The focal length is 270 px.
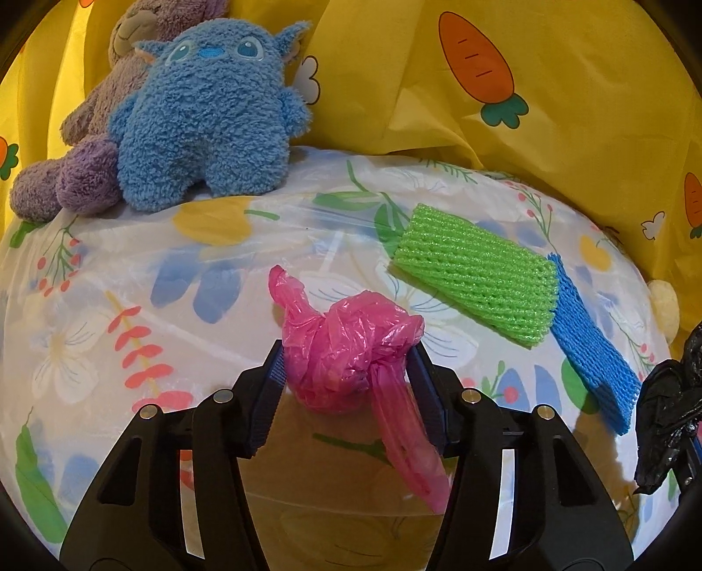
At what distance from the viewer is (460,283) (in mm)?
157

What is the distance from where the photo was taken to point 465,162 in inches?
11.69

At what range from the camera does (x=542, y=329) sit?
14.2 cm

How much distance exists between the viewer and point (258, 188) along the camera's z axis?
212 mm

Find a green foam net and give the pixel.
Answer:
[473, 280]

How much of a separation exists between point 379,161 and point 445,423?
0.258 metres

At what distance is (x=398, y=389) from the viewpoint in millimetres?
96

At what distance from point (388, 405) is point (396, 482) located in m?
0.045

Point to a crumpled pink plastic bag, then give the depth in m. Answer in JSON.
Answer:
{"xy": [346, 352], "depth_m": 0.094}

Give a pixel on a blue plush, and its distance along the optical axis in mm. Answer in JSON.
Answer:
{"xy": [206, 118], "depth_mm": 161}

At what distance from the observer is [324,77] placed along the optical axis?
0.663 feet

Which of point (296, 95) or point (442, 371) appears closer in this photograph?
point (442, 371)

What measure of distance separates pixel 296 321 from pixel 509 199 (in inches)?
11.07

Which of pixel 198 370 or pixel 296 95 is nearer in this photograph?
pixel 198 370

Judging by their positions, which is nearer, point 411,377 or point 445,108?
point 411,377

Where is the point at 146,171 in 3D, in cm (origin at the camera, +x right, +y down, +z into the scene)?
(-16.5, -8.9, 16.0)

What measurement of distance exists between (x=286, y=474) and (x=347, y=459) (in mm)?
29

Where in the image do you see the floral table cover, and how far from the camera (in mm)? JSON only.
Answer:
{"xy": [131, 307], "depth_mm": 130}

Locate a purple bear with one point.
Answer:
(78, 167)

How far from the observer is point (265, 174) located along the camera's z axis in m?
0.207

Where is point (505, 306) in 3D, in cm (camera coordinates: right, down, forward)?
(10.2, 1.7, 15.0)

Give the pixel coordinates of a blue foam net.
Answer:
(588,352)

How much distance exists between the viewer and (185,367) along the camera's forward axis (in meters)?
0.116
